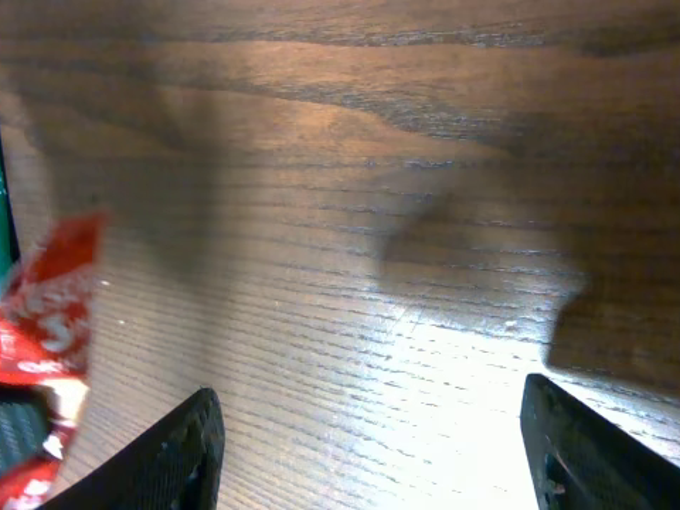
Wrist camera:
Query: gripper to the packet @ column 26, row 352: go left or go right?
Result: left
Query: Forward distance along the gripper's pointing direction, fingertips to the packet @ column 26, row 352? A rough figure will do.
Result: 14 mm
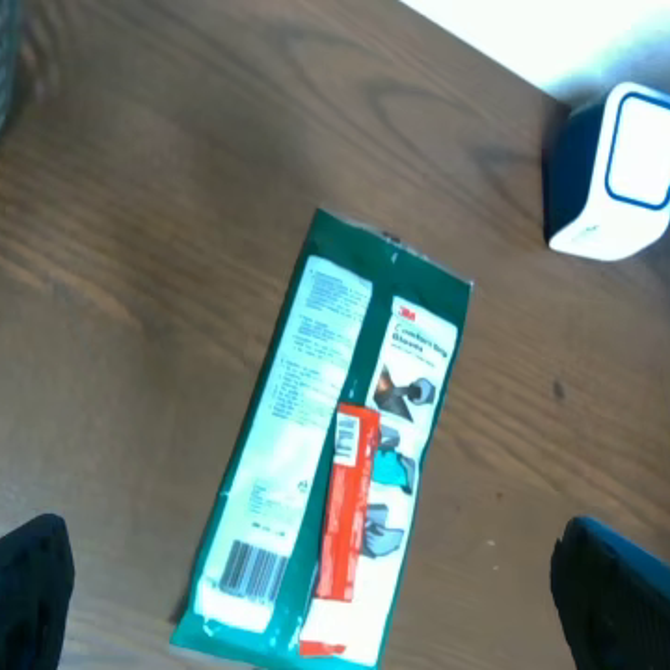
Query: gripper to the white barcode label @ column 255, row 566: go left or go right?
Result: left
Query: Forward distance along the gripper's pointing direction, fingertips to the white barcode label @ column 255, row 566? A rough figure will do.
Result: 197 mm
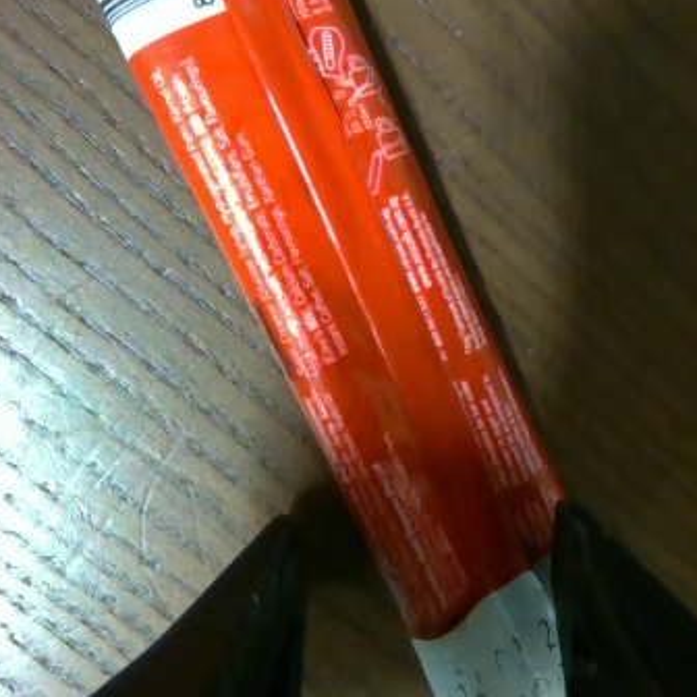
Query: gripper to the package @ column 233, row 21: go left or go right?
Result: left
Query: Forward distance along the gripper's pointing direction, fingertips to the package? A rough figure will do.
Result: 16 mm
